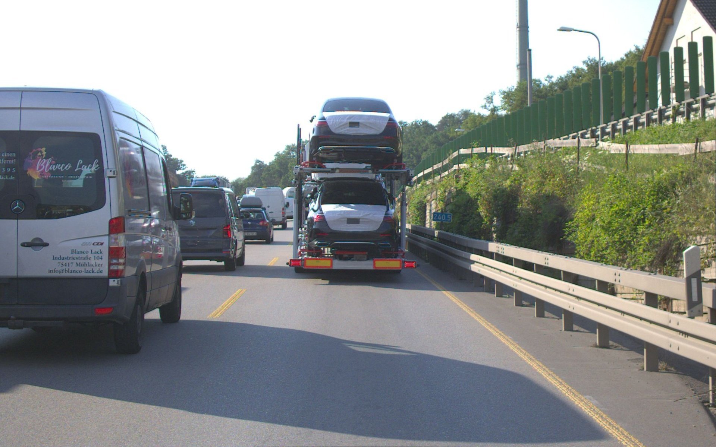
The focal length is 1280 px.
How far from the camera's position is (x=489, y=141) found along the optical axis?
42.6 meters

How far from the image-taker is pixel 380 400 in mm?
10178

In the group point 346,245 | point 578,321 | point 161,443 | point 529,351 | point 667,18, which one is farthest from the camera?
point 667,18

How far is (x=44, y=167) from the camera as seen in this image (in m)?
11.2

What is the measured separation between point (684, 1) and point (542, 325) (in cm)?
4634

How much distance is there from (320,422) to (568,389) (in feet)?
8.97

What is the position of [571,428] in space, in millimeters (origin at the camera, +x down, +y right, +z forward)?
(1475, 1529, 9048)

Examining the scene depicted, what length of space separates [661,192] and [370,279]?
965cm

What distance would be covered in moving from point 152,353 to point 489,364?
3.48 meters

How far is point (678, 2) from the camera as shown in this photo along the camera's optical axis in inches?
2368

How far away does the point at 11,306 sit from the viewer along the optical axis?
11.2 m

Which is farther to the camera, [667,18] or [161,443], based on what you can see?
[667,18]

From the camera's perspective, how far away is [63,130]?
11.3 m

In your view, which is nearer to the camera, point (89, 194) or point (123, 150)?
point (89, 194)

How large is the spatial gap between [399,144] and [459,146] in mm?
23277

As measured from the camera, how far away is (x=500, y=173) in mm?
34009

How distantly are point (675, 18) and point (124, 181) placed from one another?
173 ft

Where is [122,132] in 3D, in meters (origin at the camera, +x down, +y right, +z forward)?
(-0.81, -2.17, 11.93)

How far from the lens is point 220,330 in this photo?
52.0 ft

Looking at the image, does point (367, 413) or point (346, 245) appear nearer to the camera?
point (367, 413)

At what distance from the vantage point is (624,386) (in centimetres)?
1117

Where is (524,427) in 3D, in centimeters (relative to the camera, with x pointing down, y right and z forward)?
(146, 119, 903)

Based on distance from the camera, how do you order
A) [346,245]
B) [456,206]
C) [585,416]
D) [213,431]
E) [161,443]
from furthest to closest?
[456,206] → [346,245] → [585,416] → [213,431] → [161,443]
